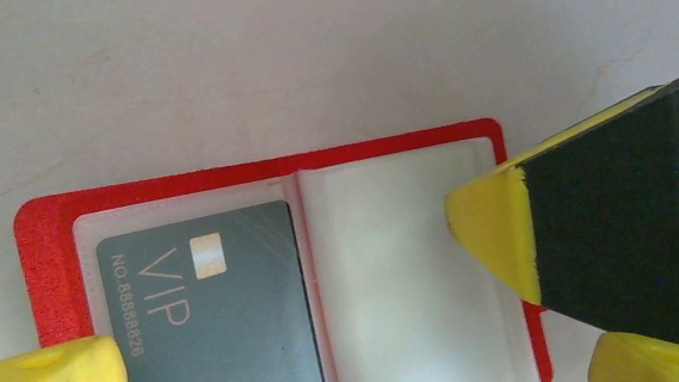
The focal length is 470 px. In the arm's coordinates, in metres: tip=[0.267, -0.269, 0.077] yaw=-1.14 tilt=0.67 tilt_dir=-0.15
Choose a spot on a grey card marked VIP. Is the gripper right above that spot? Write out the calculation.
Grey card marked VIP: pixel (221, 342)
Spot straight below the gripper: (286, 318)
Error right in the image ≈ -0.019 m
Error up in the image ≈ -0.006 m
Image right, in the arm's axes = (cos(yaw), sin(yaw)) = (cos(-1.14), sin(-1.14)) = (0.418, -0.909)
Image up, in the arm's axes = (-sin(yaw), cos(yaw)) = (0.909, 0.418)
Move = error right × image right + error up × image up = -0.019 × (0.418, -0.909) + (-0.006) × (0.909, 0.418) = (-0.013, 0.015) m
Target = tip + move = (0.267, -0.269) + (-0.013, 0.015) = (0.254, -0.254) m
Distance to move = √((-0.013)² + 0.015²) = 0.01985 m
Lined up (within 0.02 m)? 0.01985 < 0.02, so yes
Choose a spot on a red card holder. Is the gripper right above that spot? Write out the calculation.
Red card holder: pixel (48, 245)
Spot straight below the gripper: (286, 318)
Error right in the image ≈ -0.062 m
Error up in the image ≈ 0.022 m
Image right, in the arm's axes = (cos(yaw), sin(yaw)) = (cos(-1.14), sin(-1.14)) = (0.418, -0.909)
Image up, in the arm's axes = (-sin(yaw), cos(yaw)) = (0.909, 0.418)
Move = error right × image right + error up × image up = -0.062 × (0.418, -0.909) + 0.022 × (0.909, 0.418) = (-0.006, 0.066) m
Target = tip + move = (0.267, -0.269) + (-0.006, 0.066) = (0.261, -0.203) m
Distance to move = √((-0.006)² + 0.066²) = 0.066 m
Lined up (within 0.02 m)? 0.066 ≥ 0.02, so no
